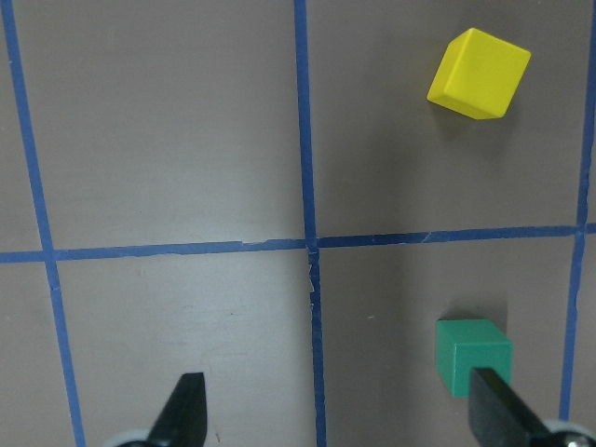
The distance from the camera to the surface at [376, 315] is 15.7 in.
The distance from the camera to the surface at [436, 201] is 14.9 in.
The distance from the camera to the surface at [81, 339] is 15.9 in.
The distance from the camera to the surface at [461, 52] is 12.2 in.
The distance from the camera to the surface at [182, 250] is 15.3 in.
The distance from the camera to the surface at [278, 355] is 16.0 in.
